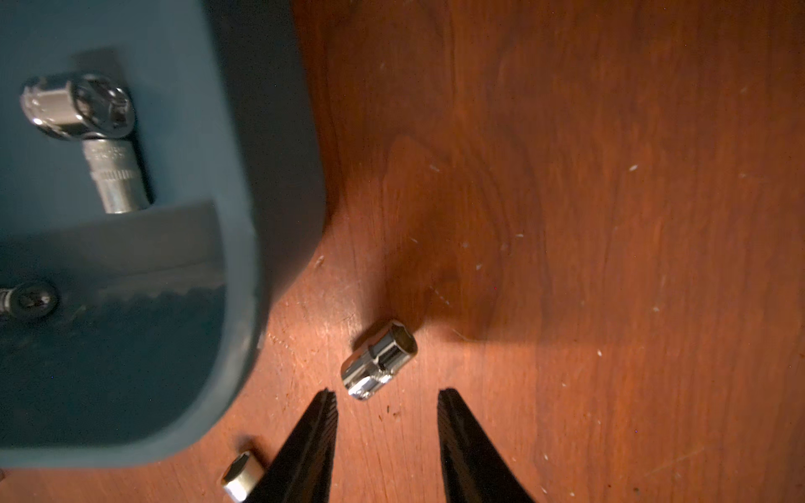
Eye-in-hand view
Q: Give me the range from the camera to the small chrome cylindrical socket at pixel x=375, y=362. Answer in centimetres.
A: Approx. 10.4 centimetres
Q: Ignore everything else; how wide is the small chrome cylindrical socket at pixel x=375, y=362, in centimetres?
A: Approx. 1.6 centimetres
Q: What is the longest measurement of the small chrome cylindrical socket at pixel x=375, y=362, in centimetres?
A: Approx. 3.1 centimetres
